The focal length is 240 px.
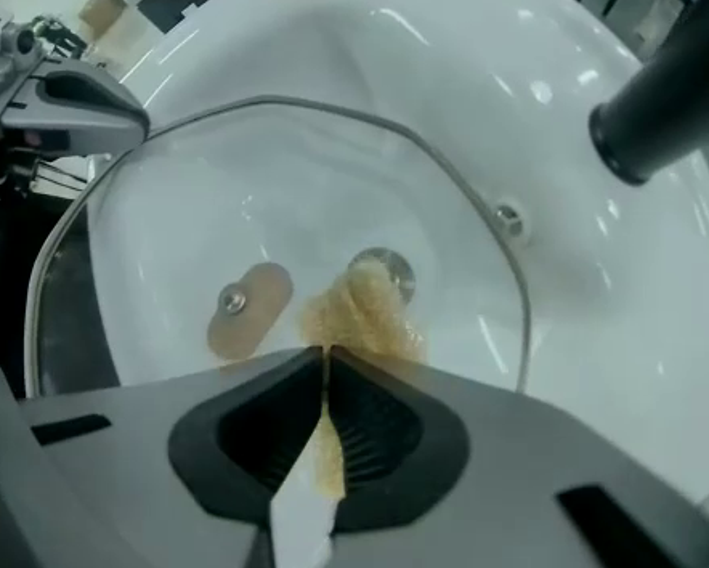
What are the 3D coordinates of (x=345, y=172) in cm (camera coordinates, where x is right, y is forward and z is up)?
(-0.6, 19.4, 9.6)

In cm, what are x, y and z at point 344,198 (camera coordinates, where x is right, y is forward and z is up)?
(-0.8, 20.0, 7.4)

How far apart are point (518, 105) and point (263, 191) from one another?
0.197 m

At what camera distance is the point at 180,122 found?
0.451 feet

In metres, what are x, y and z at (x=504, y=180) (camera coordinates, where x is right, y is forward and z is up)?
(0.079, 0.109, 0.050)

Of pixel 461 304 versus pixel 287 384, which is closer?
pixel 287 384

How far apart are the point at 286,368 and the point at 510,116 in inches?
5.94

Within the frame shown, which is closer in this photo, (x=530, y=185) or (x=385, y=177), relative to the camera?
(x=530, y=185)

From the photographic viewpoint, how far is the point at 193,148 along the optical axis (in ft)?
0.518

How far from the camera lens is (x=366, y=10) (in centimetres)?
9.6

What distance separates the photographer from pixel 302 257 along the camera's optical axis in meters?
0.212

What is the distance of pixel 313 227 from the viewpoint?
20.8 cm

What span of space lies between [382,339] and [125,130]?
0.211m

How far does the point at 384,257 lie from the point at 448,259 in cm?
5.2

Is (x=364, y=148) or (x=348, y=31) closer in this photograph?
(x=348, y=31)

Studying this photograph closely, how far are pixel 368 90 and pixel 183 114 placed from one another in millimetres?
152

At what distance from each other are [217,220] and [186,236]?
0.099ft

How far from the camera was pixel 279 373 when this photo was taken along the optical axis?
8.5 centimetres

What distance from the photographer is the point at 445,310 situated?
0.191 meters

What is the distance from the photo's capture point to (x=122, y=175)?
133mm

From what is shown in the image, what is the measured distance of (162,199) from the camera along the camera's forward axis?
0.506 feet
